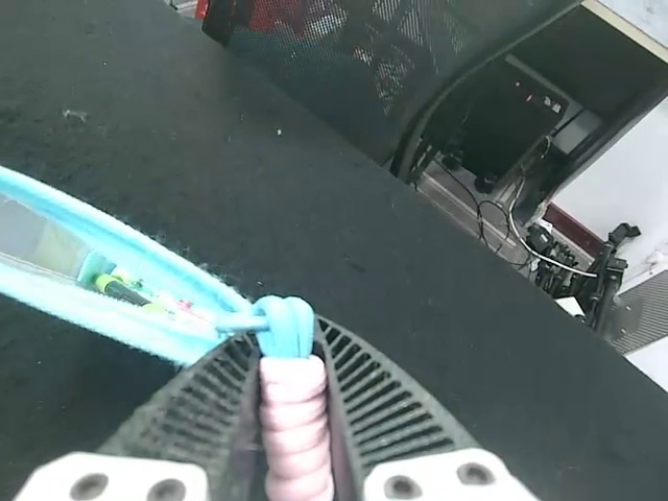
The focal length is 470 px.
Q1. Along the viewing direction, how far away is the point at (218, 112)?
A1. 47.0 centimetres.

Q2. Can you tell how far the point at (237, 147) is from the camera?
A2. 45.1 centimetres.

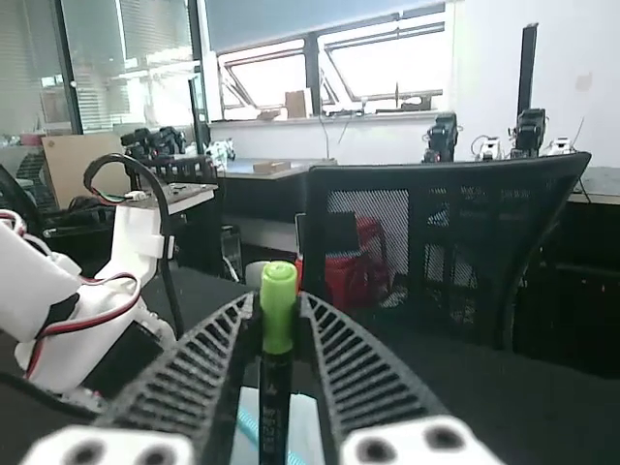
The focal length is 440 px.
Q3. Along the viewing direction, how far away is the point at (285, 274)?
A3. 11.8 centimetres.

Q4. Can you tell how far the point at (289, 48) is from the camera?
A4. 271.0 centimetres.

